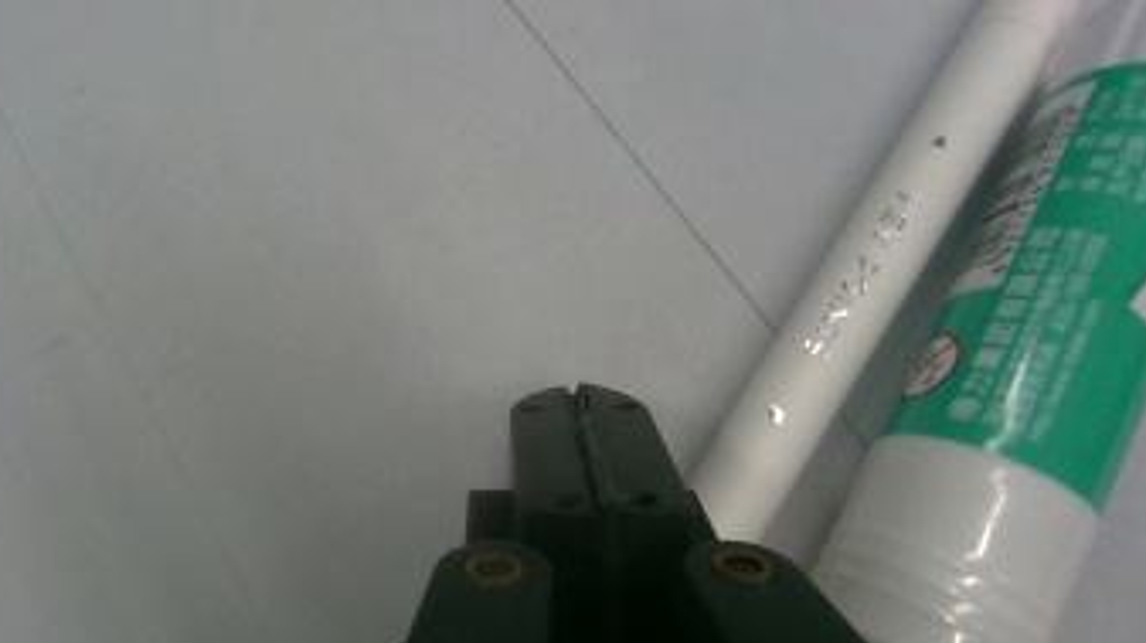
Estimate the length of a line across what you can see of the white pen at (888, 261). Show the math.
True size ~ 1.3 cm
Edge pixels: (841, 233), (914, 277)
Apparent size = sqrt((914 - 841)**2 + (277 - 233)**2) = 85 px
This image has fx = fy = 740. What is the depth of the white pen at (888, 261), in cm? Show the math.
Distance = focal length * true size / apparent size = 740 * 1.3 / 85 = 11.3 cm
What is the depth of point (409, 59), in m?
0.135
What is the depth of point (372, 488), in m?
0.119
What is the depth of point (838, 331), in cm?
11.4
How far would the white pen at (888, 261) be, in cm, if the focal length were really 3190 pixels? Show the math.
Distance = focal length * true size / apparent size = 3190 * 1.3 / 85 = 48.8 cm
